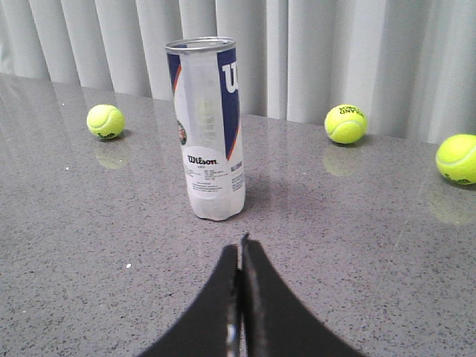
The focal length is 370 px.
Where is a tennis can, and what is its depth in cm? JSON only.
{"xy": [207, 129], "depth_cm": 39.2}
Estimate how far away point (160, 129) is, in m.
0.760
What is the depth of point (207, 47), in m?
0.352
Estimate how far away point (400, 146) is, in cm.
61.7
